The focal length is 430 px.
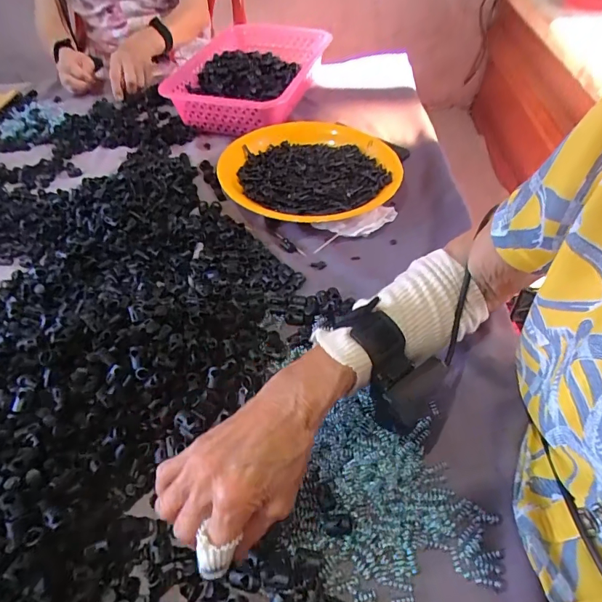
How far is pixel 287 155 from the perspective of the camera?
624mm

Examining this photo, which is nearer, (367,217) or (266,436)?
(266,436)

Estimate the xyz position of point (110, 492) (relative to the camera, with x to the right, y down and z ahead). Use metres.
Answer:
(-0.153, 0.154, 0.347)

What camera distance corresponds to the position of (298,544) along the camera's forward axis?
12.86 inches

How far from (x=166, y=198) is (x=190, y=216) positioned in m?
0.05

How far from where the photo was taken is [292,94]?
0.68m

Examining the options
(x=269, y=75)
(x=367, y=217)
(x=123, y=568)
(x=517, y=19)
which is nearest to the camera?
(x=123, y=568)

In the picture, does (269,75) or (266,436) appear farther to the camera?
(269,75)

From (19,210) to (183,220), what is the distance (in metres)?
0.22

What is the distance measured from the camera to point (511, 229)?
31.1 cm

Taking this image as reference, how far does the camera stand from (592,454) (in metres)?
0.26

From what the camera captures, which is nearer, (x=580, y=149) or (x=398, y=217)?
(x=580, y=149)

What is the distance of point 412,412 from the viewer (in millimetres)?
329

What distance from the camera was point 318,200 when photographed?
56.0cm

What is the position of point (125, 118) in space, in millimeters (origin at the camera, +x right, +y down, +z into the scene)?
(-303, -316, 746)

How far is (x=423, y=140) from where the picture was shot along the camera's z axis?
689mm

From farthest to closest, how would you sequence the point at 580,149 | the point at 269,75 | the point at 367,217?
1. the point at 269,75
2. the point at 367,217
3. the point at 580,149

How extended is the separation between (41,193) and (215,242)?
309 millimetres

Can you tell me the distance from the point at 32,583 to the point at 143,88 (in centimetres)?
80.3

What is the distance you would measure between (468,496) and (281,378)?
0.591ft

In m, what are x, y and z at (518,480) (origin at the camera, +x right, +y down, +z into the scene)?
(0.168, 0.138, 0.333)

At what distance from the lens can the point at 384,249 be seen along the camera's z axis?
1.768ft

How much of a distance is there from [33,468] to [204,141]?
553 millimetres
